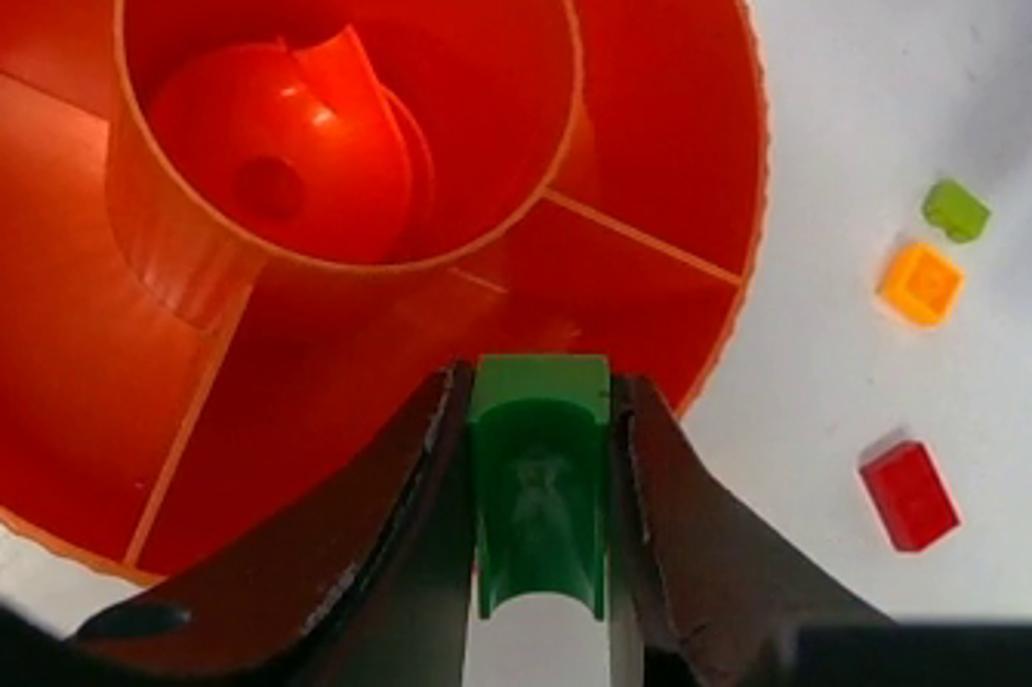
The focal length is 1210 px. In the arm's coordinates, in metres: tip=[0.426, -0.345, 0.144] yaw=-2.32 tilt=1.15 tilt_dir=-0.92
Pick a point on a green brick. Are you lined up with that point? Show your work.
Green brick: pixel (540, 491)
Where the gripper would land if it went straight down: (542, 394)
Offset right in the picture ≈ -0.004 m
Offset up in the picture ≈ -0.012 m
Picture right, in the arm's axes = (cos(yaw), sin(yaw)) = (cos(-2.32), sin(-2.32)) = (-0.681, -0.732)
Picture up, in the arm's axes = (-sin(yaw), cos(yaw)) = (0.732, -0.681)
Move = offset right * picture right + offset up * picture up = -0.004 * (-0.681, -0.732) + (-0.012) * (0.732, -0.681) = (-0.006, 0.011) m
Goal = tip + move = (0.426, -0.345) + (-0.006, 0.011) = (0.420, -0.334) m
Distance to move = sqrt((-0.006)^2 + 0.011^2) = 0.013 m
Lined up (within 0.02 m)? 0.013 < 0.02, so yes
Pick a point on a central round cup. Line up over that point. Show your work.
Central round cup: pixel (349, 29)
Where the gripper would land if it went straight down: (542, 394)
Offset right in the picture ≈ -0.017 m
Offset up in the picture ≈ 0.074 m
Picture right, in the arm's axes = (cos(yaw), sin(yaw)) = (cos(-2.32), sin(-2.32)) = (-0.681, -0.732)
Picture up, in the arm's axes = (-sin(yaw), cos(yaw)) = (0.732, -0.681)
Move = offset right * picture right + offset up * picture up = -0.017 * (-0.681, -0.732) + 0.074 * (0.732, -0.681) = (0.066, -0.038) m
Goal = tip + move = (0.426, -0.345) + (0.066, -0.038) = (0.492, -0.383) m
Distance to move = sqrt(0.066^2 + (-0.038)^2) = 0.076 m
Lined up already (within 0.02 m)? 0.076 >= 0.02, so no
